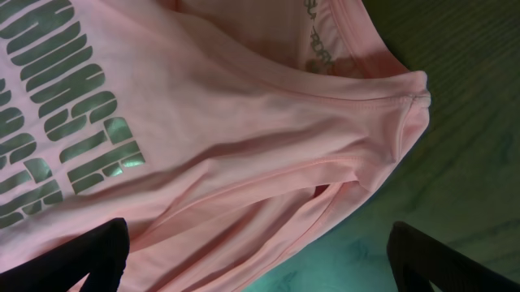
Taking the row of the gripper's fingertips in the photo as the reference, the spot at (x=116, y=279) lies below it.
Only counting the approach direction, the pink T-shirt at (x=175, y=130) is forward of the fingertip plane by 11.4 cm.
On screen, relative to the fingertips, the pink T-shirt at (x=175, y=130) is higher.
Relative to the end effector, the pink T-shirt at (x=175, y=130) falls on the left.
